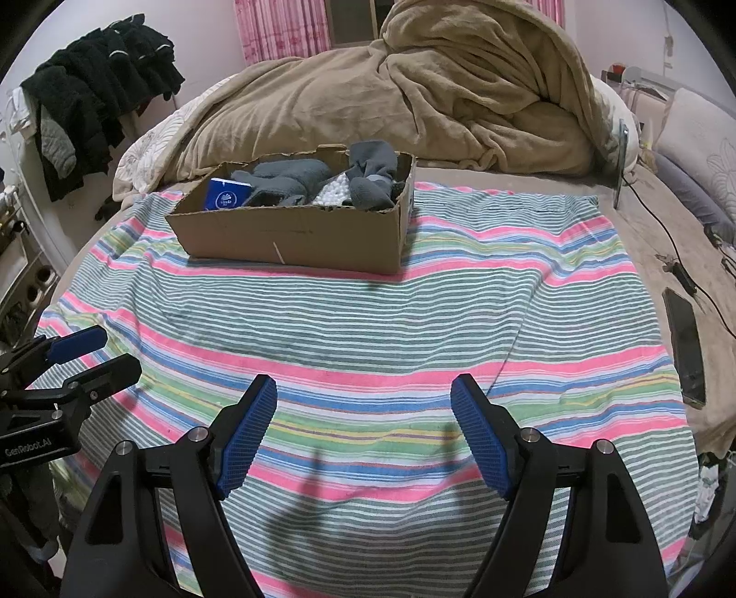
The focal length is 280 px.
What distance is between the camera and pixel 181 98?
1393 mm

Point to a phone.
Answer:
[686, 345]

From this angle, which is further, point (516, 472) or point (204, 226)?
point (204, 226)

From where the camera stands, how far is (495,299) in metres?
0.20

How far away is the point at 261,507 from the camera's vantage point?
0.466 ft

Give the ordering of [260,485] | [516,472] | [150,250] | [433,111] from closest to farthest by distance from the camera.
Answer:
[516,472] → [260,485] → [150,250] → [433,111]

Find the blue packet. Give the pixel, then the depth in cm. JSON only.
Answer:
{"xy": [228, 196], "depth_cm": 25.5}

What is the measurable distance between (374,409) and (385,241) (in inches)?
4.80

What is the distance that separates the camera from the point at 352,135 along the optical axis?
0.45 metres

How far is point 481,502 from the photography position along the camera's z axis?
0.359ft

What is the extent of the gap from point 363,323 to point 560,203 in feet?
1.00

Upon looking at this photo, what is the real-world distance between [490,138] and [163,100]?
6.760ft

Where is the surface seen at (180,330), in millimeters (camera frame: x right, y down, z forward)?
(-176, 29, 230)

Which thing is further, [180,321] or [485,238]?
[485,238]

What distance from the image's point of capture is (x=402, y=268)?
0.24 meters

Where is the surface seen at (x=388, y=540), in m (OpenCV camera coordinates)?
(0.014, 0.135, 0.117)

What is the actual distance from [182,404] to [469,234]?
321mm

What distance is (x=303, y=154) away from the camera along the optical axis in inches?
11.50

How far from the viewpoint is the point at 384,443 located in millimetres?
156
